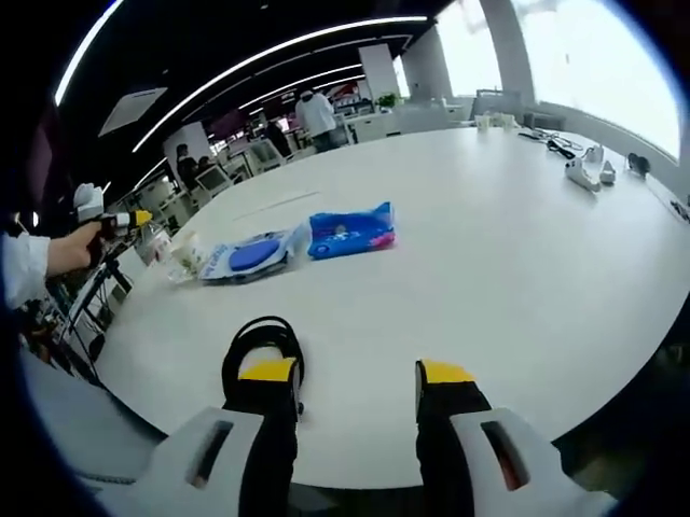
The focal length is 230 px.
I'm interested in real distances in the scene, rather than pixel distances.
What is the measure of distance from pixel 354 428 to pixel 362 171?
60.8 centimetres

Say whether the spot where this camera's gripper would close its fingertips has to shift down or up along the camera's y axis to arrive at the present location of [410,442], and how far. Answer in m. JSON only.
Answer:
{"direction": "down", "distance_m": 0.076}

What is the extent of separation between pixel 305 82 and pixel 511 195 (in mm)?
6284

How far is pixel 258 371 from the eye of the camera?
87mm

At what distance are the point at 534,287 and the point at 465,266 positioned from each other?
88 millimetres

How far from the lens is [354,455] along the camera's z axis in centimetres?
12.3

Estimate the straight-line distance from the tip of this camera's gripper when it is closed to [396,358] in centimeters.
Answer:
6.7

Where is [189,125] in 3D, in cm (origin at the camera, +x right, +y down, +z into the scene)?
(-441.4, -364.1, 397.3)

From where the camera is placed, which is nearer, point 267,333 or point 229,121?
point 267,333

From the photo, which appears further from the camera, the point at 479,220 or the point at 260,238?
the point at 260,238

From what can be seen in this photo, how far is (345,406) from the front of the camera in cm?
15.8

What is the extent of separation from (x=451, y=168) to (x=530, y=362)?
1.581 feet

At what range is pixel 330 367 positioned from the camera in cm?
19.0

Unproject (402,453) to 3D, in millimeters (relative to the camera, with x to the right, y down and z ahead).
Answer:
(34, 138, 116)

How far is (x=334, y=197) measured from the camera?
49.9 centimetres

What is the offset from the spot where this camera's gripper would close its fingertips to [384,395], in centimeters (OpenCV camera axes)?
(1.2, 5.2, 3.1)

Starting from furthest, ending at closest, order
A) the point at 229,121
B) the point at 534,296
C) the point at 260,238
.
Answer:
1. the point at 229,121
2. the point at 260,238
3. the point at 534,296

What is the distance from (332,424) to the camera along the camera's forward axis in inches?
5.78

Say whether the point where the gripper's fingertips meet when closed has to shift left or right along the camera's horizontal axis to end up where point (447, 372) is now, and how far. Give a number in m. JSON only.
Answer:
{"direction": "right", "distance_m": 0.031}

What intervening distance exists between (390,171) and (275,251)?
367mm

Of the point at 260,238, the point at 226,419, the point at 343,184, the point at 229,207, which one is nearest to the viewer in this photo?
the point at 226,419

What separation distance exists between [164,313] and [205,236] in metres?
0.324

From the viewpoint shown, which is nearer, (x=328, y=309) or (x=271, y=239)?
(x=328, y=309)

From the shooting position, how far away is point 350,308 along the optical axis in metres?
0.241

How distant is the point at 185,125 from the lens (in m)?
3.900

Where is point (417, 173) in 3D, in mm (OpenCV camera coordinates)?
(151, -212, 502)

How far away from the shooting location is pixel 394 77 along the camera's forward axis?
4185mm
